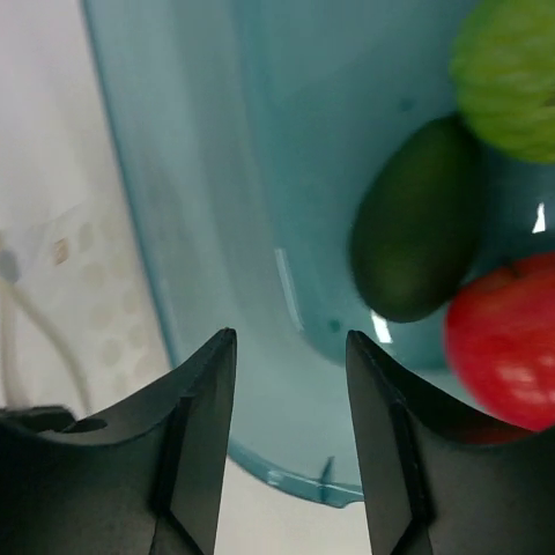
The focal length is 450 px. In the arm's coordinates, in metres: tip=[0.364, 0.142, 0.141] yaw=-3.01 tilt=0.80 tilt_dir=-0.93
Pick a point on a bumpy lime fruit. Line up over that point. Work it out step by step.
Bumpy lime fruit: at (553, 74)
Where the gripper would land: (365, 293)
Offset right in the image ≈ 0.072 m
Offset up in the image ≈ 0.086 m
Image right, in the arm's axes = (cos(yaw), sin(yaw)) = (cos(-3.01), sin(-3.01)) = (-0.991, -0.131)
Image up, in the arm's axes = (-sin(yaw), cos(yaw)) = (0.131, -0.991)
Move = offset right × image right + offset up × image up = 0.072 × (-0.991, -0.131) + 0.086 × (0.131, -0.991) = (-0.060, -0.095) m
New position = tip + move = (0.364, 0.142) + (-0.060, -0.095) = (0.304, 0.047) m
Distance to move = √((-0.060)² + (-0.095)²) = 0.112 m
Lined up before moving (within 0.02 m)? 0.112 ≥ 0.02, so no
